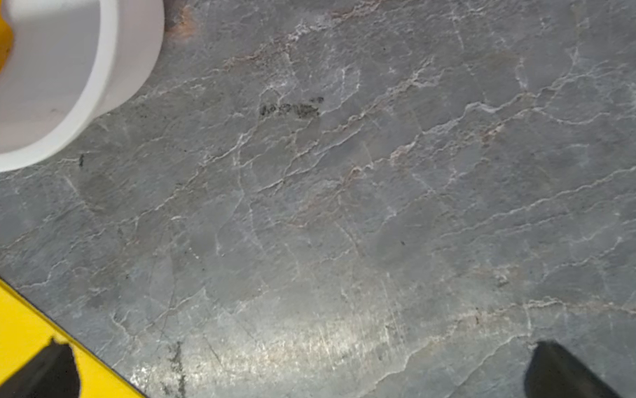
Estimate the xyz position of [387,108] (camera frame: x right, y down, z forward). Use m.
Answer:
(0.030, -0.037, 0.199)

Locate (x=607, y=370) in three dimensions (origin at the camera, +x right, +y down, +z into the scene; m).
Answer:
(0.122, 0.065, 0.223)

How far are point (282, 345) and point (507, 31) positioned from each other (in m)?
0.164

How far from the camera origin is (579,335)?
22.0 cm

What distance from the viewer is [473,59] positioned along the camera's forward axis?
19.0 centimetres

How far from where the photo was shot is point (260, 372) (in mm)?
240

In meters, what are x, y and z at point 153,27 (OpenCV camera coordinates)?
(-0.065, -0.064, 0.176)

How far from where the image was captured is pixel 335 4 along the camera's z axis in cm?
18.8

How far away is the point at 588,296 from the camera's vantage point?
0.214m

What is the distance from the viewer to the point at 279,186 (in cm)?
21.3

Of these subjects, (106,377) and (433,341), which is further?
(106,377)

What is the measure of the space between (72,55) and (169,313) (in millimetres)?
122

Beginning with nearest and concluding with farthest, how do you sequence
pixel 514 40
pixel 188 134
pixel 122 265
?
pixel 514 40 < pixel 188 134 < pixel 122 265

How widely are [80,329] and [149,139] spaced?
9.8cm

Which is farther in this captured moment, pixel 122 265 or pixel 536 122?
pixel 122 265

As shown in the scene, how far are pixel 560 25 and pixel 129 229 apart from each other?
0.206m

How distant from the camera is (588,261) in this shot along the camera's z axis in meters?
0.210

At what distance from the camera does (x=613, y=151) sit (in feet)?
0.643

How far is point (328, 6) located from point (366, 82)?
0.034 meters

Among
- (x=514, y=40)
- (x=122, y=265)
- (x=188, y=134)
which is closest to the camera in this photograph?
(x=514, y=40)

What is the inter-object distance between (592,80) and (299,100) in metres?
0.119

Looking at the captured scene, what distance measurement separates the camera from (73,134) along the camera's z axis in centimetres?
14.7

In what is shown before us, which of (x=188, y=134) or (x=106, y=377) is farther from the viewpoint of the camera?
(x=106, y=377)
